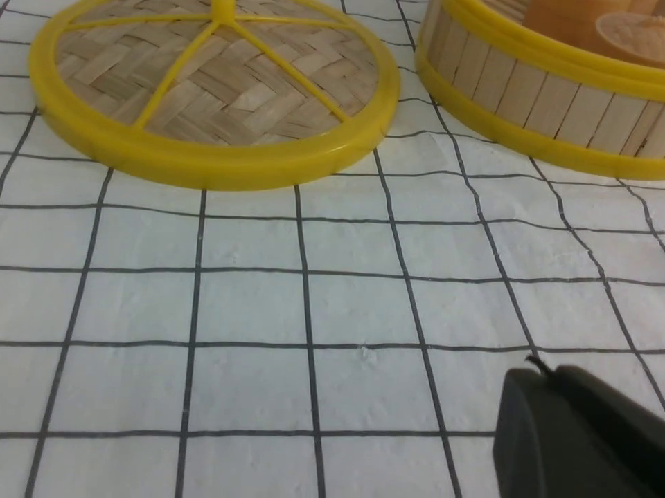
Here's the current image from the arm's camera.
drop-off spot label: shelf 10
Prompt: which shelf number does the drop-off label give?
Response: shelf 10

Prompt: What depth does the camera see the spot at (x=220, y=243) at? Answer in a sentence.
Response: Along the camera's viewing axis, the spot at (x=220, y=243) is 11.2 inches out.

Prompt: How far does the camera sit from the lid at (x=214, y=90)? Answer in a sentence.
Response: The camera is separated from the lid at (x=214, y=90) by 12.8 inches.

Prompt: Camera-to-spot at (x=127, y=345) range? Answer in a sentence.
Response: From the viewpoint of this photo, the spot at (x=127, y=345) is 9.3 inches away.

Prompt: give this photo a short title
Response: woven basket and lid on a grid cloth

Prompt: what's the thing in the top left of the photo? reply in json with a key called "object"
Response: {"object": "round woven lid with a yellow rim"}

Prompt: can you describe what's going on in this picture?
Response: a round woven lid and a matching round basket, both with yellow rims, sit on a white surface with a black grid pattern. the basket is cut off by the edge of the view and has some orange-brown things in it. part of a dark gripper pokes in from the bottom corner.

